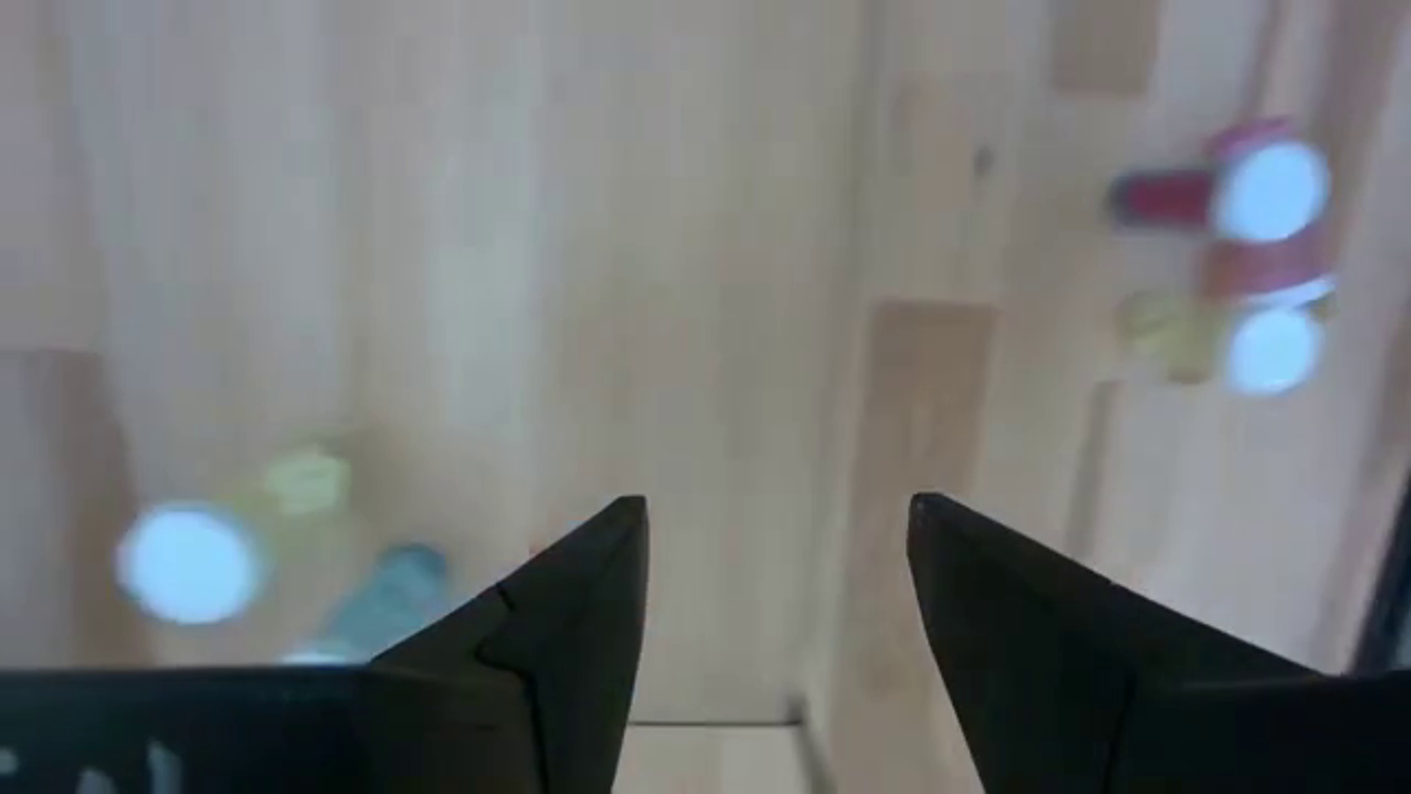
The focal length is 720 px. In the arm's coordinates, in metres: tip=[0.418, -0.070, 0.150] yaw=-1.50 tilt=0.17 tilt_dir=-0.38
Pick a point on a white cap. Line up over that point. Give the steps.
White cap: pixel (188, 554)
Where the gripper would land: (721, 396)
Offset right in the picture ≈ -0.120 m
Offset up in the picture ≈ -0.022 m
Picture right, in the arm's axes = (cos(yaw), sin(yaw)) = (cos(-1.50), sin(-1.50)) = (0.071, -0.997)
Picture up, in the arm's axes = (-sin(yaw), cos(yaw)) = (0.997, 0.071)
Move = offset right × picture right + offset up × picture up = -0.120 × (0.071, -0.997) + (-0.022) × (0.997, 0.071) = (-0.030, 0.118) m
Goal = tip + move = (0.418, -0.070) + (-0.030, 0.118) = (0.388, 0.048) m
Length of the move = √((-0.030)² + 0.118²) = 0.122 m
Lined up before the move (within 0.02 m)? 0.122 ≥ 0.02, so no
